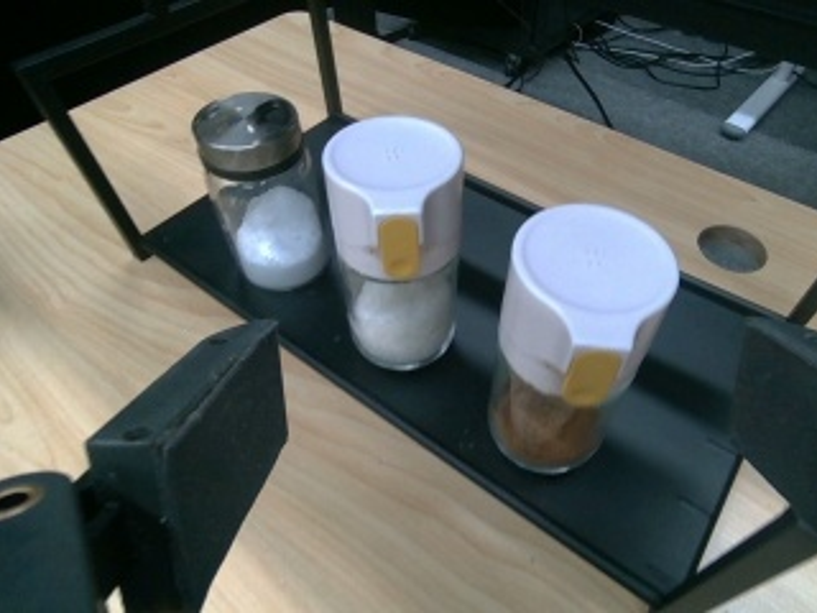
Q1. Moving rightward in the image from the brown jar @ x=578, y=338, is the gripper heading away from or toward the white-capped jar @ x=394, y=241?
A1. away from

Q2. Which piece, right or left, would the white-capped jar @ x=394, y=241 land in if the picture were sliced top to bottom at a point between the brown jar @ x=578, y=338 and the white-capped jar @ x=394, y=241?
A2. left

